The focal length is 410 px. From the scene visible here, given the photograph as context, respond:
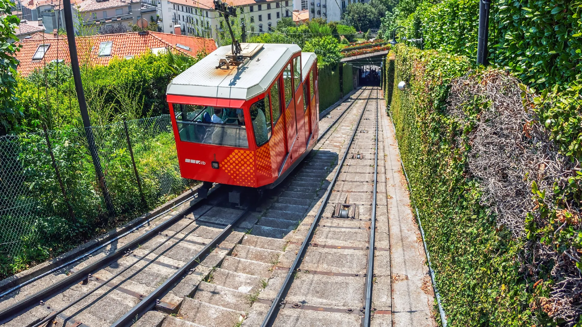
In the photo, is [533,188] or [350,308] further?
[350,308]

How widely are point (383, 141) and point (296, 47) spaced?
875cm

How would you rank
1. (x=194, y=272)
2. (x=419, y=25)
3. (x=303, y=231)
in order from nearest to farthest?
(x=194, y=272) → (x=303, y=231) → (x=419, y=25)

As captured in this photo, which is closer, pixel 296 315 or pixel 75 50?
pixel 296 315

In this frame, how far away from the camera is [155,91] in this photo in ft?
51.2

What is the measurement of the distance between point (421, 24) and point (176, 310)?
1489cm

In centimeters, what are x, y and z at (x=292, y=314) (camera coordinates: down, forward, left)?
(235, 641, -3)

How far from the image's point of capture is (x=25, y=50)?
87.9 feet

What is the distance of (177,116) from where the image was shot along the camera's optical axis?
32.3 feet

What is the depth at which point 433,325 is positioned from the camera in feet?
20.2

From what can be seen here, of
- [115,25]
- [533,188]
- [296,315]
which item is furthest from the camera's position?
[115,25]

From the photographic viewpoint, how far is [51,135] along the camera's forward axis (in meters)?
8.50

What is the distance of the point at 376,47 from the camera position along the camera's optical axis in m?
50.8

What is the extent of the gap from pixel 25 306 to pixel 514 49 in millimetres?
8422

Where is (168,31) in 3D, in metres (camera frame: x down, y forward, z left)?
(-24.89, 77.81, 23.06)

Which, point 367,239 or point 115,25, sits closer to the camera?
point 367,239

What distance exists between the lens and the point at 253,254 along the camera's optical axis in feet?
27.5

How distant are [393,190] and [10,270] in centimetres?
944

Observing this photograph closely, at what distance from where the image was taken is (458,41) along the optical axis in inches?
387

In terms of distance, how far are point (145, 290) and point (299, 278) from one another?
2.66m

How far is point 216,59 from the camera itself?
10.9 m

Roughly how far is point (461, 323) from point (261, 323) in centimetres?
279

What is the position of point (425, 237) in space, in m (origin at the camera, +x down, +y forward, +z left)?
(1.49, 8.29, -2.71)
